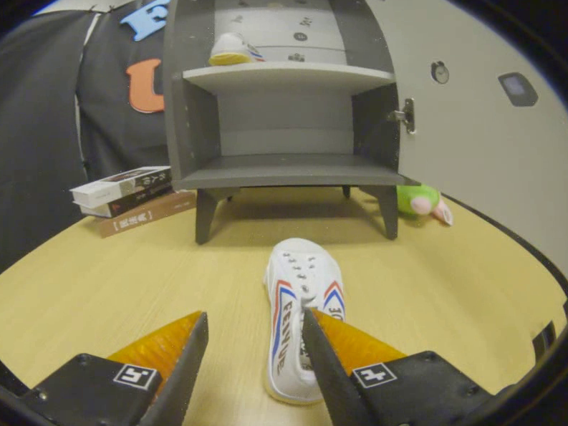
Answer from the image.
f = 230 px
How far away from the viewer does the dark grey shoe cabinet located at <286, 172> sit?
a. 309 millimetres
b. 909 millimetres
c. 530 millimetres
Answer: a
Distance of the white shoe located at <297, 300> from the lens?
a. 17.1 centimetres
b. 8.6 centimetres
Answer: a
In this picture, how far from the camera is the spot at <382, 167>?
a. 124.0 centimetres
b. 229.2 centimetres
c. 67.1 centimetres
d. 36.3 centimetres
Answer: d
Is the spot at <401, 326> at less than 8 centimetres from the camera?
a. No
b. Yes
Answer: a
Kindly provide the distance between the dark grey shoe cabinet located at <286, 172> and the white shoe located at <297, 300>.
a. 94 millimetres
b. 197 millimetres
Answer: b
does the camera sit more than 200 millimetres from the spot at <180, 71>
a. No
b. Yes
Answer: b
